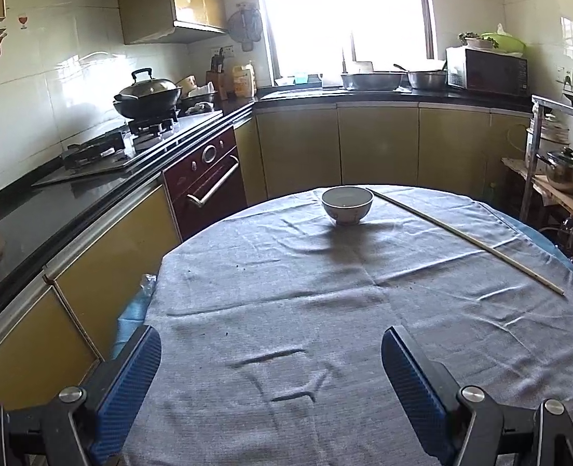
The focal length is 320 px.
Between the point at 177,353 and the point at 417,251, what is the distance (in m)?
0.46

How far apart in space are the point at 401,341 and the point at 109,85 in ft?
5.24

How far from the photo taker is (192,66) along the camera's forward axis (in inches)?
77.81

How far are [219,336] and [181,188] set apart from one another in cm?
54.0

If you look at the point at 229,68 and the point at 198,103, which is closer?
the point at 198,103

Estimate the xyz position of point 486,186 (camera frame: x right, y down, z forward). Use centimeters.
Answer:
(112.9, -27.0, 153.0)

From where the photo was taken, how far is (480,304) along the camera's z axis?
42.7cm

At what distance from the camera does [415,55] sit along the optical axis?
184.6 centimetres

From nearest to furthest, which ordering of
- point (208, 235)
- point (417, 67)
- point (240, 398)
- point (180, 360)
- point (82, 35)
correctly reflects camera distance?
point (240, 398)
point (180, 360)
point (208, 235)
point (82, 35)
point (417, 67)

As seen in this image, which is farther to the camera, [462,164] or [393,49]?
[393,49]

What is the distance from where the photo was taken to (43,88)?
0.84m

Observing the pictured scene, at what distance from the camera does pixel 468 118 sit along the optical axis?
1.40 meters

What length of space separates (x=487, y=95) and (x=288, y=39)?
1.34 m

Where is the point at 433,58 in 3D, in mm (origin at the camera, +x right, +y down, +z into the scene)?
(1032, -1209, 1810)

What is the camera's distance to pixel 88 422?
0.06m

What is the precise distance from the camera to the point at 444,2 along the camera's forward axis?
151.6cm

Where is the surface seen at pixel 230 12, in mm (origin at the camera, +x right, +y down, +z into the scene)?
(-355, -1506, 1774)

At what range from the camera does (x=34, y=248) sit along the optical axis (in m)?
0.40

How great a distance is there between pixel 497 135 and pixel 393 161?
62.8 cm

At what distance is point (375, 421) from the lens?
301 millimetres

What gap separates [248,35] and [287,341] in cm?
206.4

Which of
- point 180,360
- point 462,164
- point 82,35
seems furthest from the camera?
point 462,164

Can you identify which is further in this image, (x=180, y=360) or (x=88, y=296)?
(x=88, y=296)
